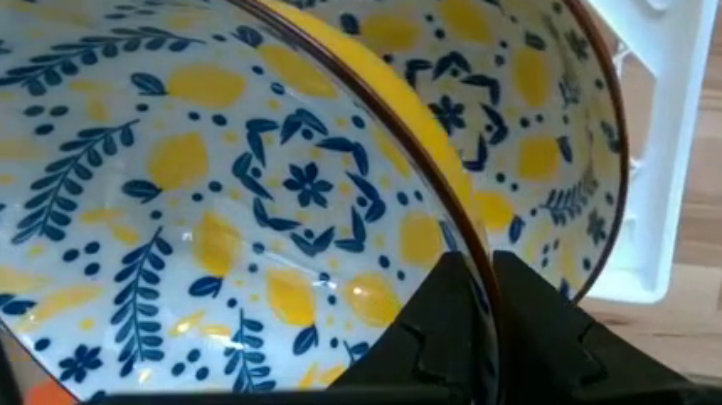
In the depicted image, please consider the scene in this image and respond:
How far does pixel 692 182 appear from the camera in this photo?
1.030 ft

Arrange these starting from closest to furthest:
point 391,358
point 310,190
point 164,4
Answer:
point 391,358 → point 164,4 → point 310,190

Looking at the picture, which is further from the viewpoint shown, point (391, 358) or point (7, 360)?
point (7, 360)

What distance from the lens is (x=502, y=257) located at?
0.098m

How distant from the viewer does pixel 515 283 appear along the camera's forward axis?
0.086m

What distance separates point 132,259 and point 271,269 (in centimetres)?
3.8

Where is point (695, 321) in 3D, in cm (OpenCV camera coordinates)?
(23.0, 8.3, 34.8)

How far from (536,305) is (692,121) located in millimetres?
133

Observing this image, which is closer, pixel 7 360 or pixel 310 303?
pixel 310 303

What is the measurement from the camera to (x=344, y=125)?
0.120 metres

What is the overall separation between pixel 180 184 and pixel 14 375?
0.596m

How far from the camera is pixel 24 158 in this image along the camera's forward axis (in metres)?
0.145

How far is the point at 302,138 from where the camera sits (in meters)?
0.130

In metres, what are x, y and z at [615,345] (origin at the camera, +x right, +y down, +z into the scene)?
(0.031, 0.018, 0.064)

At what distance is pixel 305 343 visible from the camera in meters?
0.150

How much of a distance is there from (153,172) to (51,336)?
5.0 centimetres

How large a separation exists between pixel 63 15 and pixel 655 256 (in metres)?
0.194

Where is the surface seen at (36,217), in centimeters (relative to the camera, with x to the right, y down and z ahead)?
(-8.3, 0.4, 15.2)

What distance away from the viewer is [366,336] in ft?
0.468

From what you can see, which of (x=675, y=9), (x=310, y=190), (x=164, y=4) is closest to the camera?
(x=164, y=4)

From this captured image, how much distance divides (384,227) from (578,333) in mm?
67

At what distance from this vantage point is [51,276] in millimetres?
155

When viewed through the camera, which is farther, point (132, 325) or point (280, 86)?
point (132, 325)
